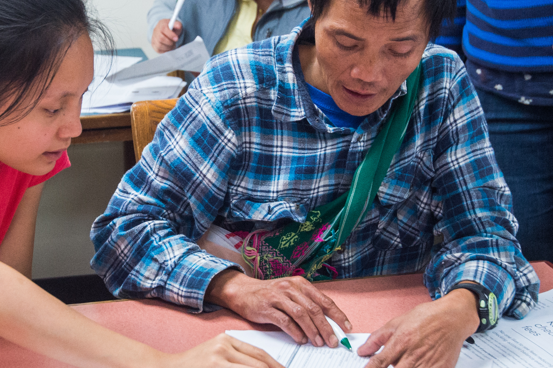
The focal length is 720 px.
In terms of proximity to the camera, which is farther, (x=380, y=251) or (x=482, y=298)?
(x=380, y=251)

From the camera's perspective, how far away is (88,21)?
3.39 ft

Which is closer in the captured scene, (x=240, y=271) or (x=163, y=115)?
(x=240, y=271)

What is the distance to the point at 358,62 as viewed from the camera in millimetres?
1028

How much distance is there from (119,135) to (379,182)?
1.11 meters

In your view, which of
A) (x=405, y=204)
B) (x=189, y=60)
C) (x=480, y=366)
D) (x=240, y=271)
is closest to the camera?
(x=480, y=366)

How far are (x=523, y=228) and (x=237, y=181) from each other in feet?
2.34

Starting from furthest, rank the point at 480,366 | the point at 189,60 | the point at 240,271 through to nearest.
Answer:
1. the point at 189,60
2. the point at 240,271
3. the point at 480,366

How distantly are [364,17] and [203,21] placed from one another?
1.58m

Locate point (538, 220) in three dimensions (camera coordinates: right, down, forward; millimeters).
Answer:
(570, 80, 1534)

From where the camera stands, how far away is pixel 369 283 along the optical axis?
1.11 metres

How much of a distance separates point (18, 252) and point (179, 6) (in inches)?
55.6

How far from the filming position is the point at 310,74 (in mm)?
1195

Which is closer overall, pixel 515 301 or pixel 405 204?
pixel 515 301

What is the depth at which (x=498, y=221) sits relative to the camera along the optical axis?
44.2 inches

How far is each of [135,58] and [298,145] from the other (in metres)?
1.63

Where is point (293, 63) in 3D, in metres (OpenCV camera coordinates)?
(0.03, -0.19, 1.17)

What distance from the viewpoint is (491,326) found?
0.96m

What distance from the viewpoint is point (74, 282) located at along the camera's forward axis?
279 centimetres

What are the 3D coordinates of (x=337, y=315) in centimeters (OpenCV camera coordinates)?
(8, 17, 94)

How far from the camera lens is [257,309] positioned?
96 cm

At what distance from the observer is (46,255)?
2794mm

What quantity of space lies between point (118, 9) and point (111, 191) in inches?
27.0
